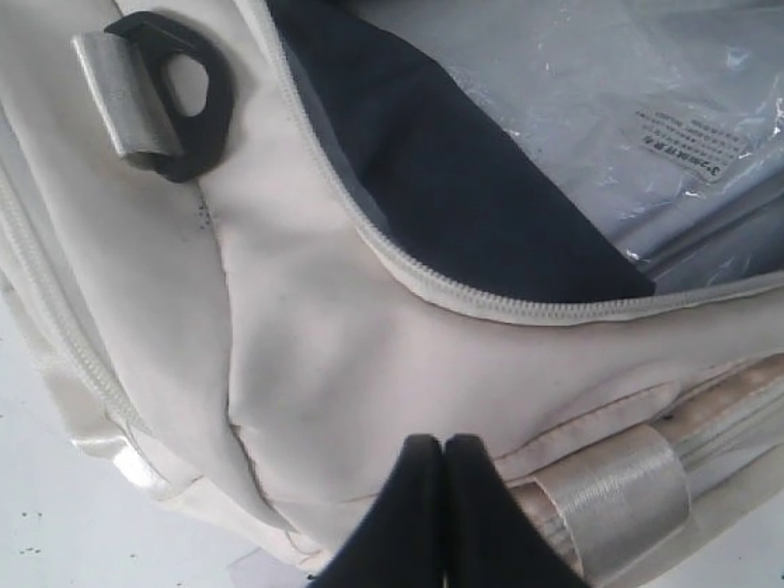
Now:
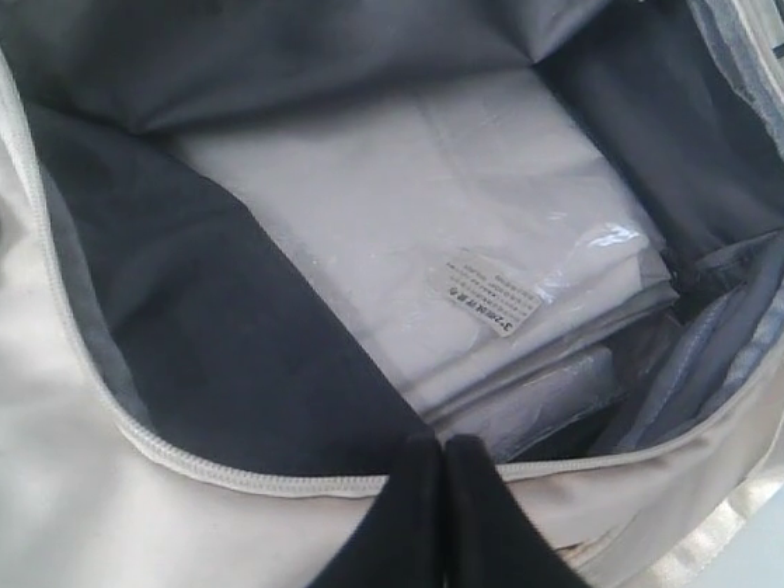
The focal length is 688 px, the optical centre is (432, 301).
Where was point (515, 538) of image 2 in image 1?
on the gripper
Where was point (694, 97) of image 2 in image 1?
out of view
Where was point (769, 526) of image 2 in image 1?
out of view
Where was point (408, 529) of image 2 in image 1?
on the gripper
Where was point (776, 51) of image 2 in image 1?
out of view
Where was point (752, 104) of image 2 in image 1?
out of view
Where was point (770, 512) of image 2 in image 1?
out of view
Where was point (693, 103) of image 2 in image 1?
out of view
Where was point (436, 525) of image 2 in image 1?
on the gripper
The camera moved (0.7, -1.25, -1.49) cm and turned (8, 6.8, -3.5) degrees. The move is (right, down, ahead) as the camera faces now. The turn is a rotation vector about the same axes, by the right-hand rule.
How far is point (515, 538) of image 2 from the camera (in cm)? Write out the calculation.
In image 1: it moves with the camera, so can't triangulate
Estimated depth ~ 8.3 cm
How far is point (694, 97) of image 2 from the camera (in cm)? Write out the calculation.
In image 1: out of view, so can't triangulate
Estimated depth ~ 34.1 cm
